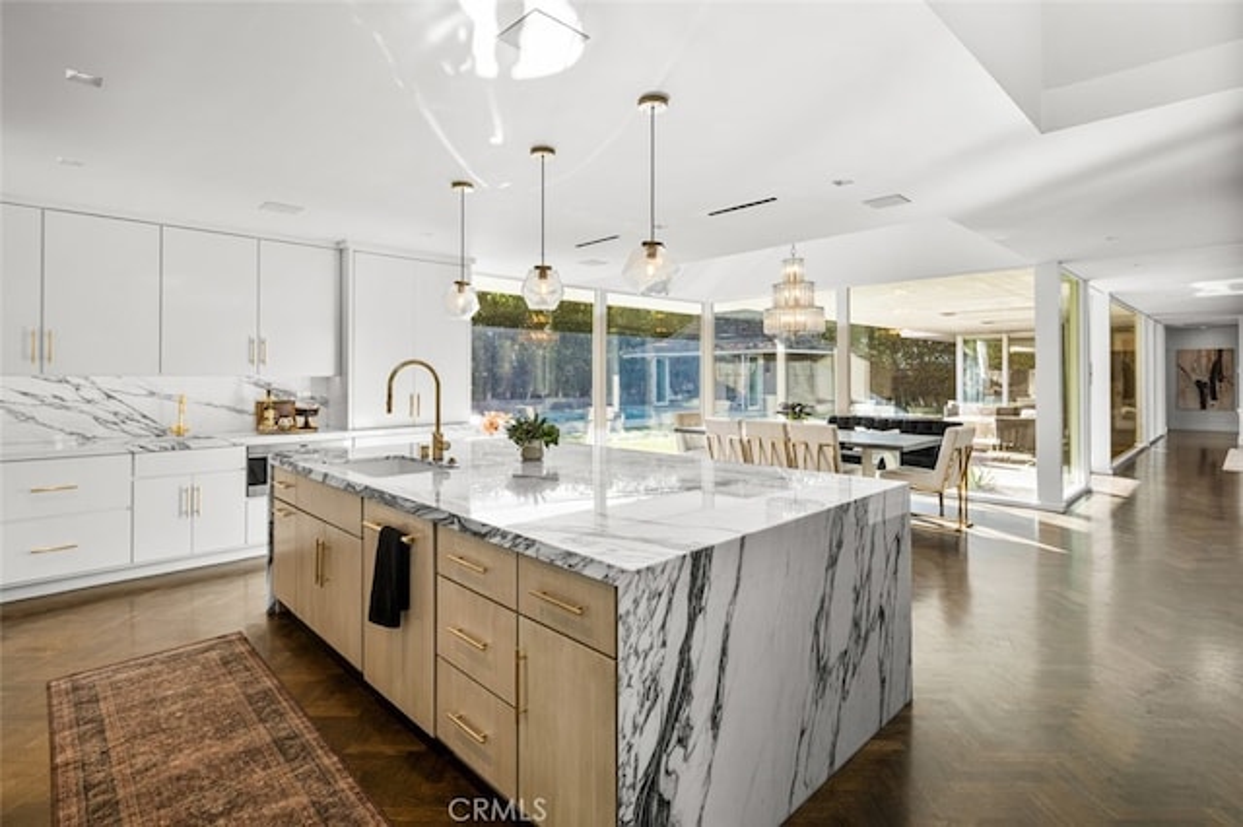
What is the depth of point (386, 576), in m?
2.361
